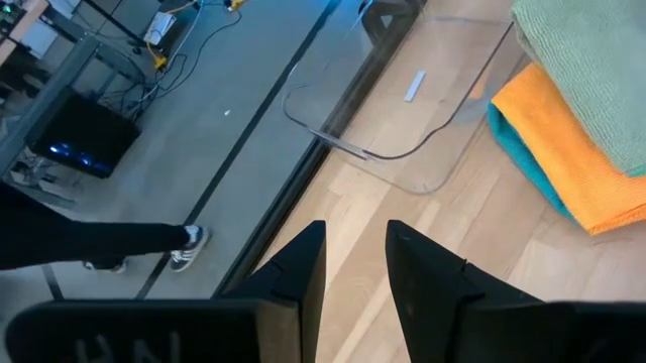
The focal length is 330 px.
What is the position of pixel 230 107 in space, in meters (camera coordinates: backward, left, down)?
(-2.068, 0.603, -0.491)

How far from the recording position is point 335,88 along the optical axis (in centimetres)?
43.9

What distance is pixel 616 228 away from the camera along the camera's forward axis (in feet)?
0.836

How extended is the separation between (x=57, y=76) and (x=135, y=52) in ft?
2.781

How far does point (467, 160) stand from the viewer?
0.333 m

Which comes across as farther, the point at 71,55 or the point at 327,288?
the point at 71,55

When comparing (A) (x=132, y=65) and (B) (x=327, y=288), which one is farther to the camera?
(A) (x=132, y=65)

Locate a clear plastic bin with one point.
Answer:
(404,112)

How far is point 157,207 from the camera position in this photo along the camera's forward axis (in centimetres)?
201.3

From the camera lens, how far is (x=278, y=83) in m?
1.927

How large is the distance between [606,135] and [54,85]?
287.9 centimetres

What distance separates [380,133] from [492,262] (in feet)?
0.621

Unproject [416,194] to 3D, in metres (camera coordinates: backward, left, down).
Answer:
(-0.345, -0.096, 0.010)

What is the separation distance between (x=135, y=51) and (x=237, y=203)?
2147 mm

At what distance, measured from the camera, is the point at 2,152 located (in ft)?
6.935

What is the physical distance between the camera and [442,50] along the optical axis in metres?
0.402

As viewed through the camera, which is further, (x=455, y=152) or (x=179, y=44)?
(x=179, y=44)

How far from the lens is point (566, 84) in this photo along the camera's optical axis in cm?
25.2
